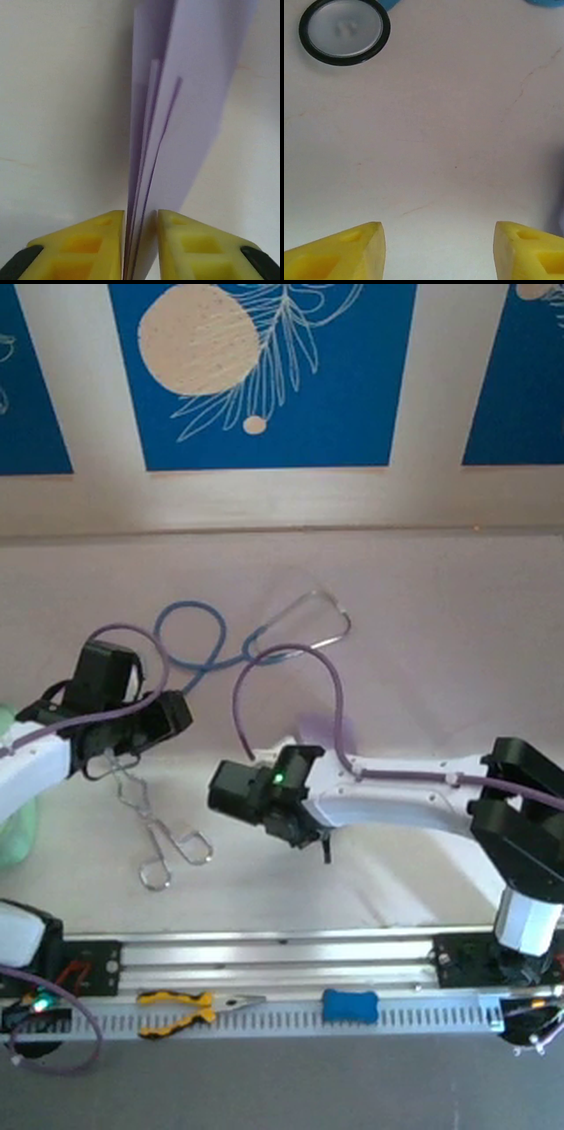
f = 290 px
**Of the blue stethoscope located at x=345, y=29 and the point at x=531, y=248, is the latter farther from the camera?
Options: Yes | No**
No

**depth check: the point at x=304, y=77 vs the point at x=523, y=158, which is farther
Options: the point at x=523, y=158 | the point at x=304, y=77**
the point at x=523, y=158

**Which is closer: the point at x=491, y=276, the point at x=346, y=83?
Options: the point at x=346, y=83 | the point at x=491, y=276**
the point at x=346, y=83

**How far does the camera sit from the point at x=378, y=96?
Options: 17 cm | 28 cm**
17 cm

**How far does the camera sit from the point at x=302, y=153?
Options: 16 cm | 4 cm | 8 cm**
16 cm

